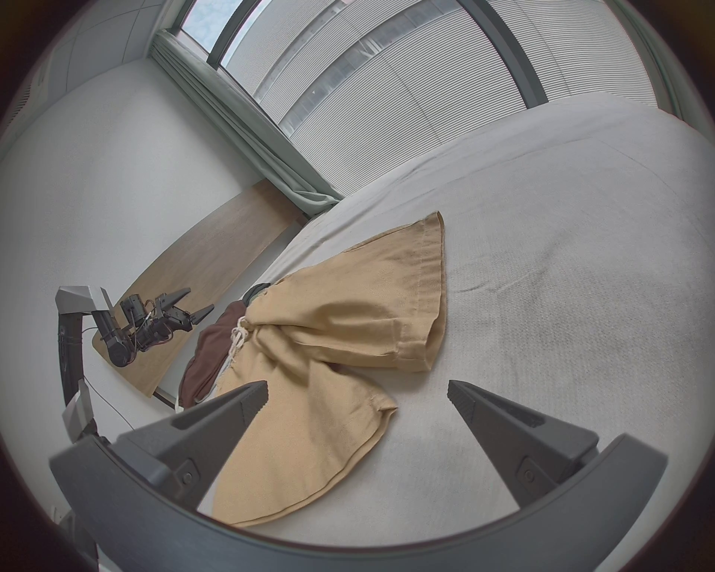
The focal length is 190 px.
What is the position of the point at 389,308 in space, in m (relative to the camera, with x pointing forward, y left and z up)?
(0.171, -0.030, -0.019)

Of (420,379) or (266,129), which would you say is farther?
(266,129)

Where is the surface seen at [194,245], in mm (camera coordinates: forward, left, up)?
(840, 866, 225)

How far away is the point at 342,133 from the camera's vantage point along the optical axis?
3.106 ft

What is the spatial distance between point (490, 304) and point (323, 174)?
52.63 inches

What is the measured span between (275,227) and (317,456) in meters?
1.323

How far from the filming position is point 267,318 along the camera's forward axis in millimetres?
258

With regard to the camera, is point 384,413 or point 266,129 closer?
point 384,413

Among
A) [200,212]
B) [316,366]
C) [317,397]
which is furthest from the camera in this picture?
[200,212]

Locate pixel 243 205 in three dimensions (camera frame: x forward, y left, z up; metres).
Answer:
(1.076, 0.723, 0.527)

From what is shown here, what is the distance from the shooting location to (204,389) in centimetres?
37.8

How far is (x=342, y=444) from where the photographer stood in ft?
0.382

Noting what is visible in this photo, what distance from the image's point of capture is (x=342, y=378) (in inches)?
6.10

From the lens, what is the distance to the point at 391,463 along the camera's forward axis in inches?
3.88

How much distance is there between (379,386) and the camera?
0.146m

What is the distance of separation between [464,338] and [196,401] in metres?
0.614

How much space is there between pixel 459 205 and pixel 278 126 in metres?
1.390

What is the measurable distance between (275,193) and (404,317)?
1.426 m

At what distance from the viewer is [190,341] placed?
740 millimetres

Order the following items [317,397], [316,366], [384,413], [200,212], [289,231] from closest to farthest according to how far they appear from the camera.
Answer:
[384,413] → [317,397] → [316,366] → [200,212] → [289,231]

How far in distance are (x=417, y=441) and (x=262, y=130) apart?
1488 millimetres

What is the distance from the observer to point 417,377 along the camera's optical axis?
0.433 feet

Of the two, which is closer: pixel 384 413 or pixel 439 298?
pixel 384 413
